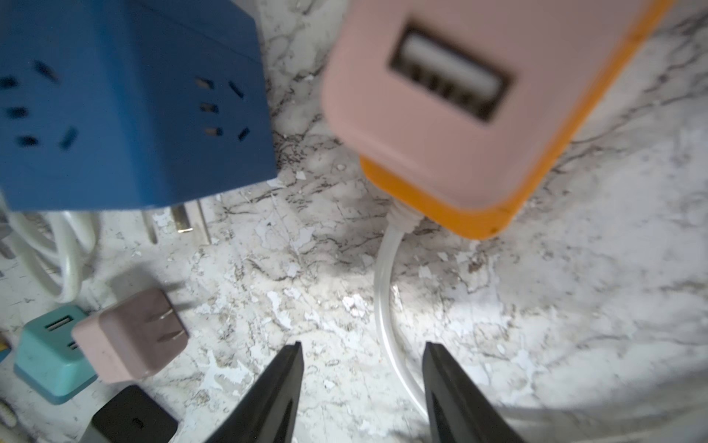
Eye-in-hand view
What depth would a depth sensor at the camera report for point (335, 142)? Reply in plain English.
Estimated at 4.2 inches.
What's the distance from my viewpoint to point (548, 248)? Reply in plain English.
3.9 inches, roughly.
Is point (261, 210) nearer to the camera than the black plug near (133, 417), or the other way round? Reply in plain English.
Should be point (261, 210).
How far off is the black plug near (133, 417) from point (261, 210)? Reply in plain English.
Just about 7.0 inches.
In terms of distance from the camera, by what margin does point (179, 412) exceed point (562, 408)? Reply in plain English.
It's 2.6 inches farther away.
Tell me the distance from the camera to point (347, 272). Reply in plain English.
Maybe 4.8 inches.
What's the straight distance from point (335, 142) over to point (347, 272)? Reply in plain English.
Straight line: 2.3 inches.
